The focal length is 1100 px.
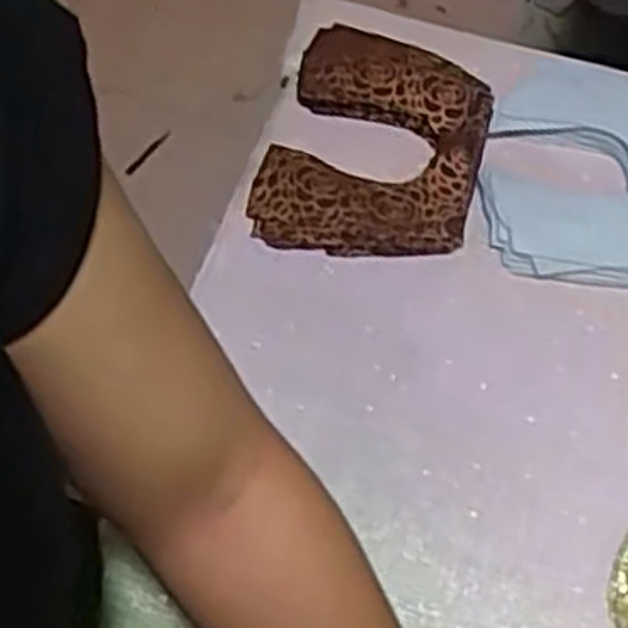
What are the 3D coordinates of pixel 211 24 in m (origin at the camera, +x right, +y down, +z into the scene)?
(-0.167, -0.477, 1.818)

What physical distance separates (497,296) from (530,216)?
5.4 centimetres

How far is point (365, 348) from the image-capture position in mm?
673

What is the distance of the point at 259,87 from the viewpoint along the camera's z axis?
5.607 feet

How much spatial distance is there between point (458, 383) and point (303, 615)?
27.9 cm

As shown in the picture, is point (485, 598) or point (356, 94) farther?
point (356, 94)

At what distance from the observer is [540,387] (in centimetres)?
65.6

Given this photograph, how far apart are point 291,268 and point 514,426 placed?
0.562ft

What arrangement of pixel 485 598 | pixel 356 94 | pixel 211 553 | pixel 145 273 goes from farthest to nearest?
pixel 356 94 > pixel 485 598 > pixel 211 553 > pixel 145 273

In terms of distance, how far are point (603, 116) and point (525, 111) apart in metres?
0.051

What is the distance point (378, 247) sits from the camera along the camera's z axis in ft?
2.268

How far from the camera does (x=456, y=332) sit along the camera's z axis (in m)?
0.677

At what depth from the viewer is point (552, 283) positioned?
0.679 metres

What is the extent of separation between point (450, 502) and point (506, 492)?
0.108 feet

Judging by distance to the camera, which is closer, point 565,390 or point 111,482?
point 111,482

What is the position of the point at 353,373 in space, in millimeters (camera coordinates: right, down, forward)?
(24, 36, 664)

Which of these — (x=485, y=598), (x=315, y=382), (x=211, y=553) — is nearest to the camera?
(x=211, y=553)

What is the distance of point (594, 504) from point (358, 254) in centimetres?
21.1

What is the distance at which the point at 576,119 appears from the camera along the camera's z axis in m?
0.708

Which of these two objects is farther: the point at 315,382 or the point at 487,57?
the point at 487,57

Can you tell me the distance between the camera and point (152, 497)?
375 millimetres

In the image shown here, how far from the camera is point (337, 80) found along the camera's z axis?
728 mm

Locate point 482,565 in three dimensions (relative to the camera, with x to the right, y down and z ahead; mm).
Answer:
(93, 139, 606)
